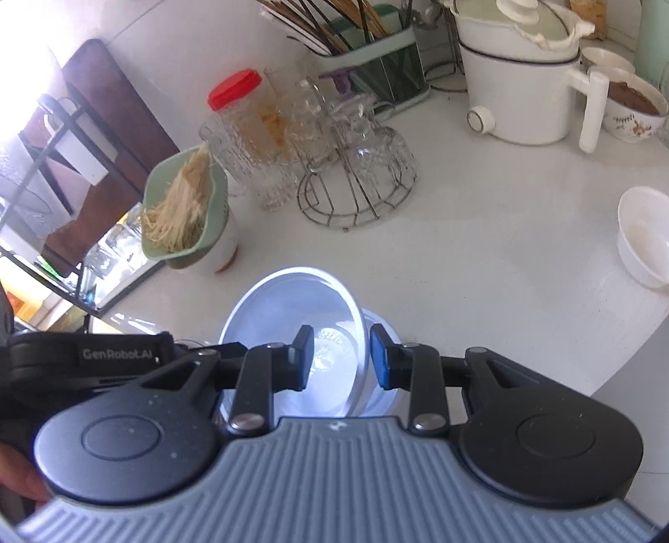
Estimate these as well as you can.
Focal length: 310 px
**Question:** Tell me how far into the scene the spot at pixel [449, 164] sits, measured from the camera.
**Answer:** ~0.372 metres.

**Question:** How far apart, point to point, are the spot at pixel [256, 382] and the spot at pixel [449, 164]?
**Answer:** ~0.375 metres.

**Question:** I'd like the distance from the camera to the spot at pixel [321, 133].
**Answer:** ~0.370 metres.

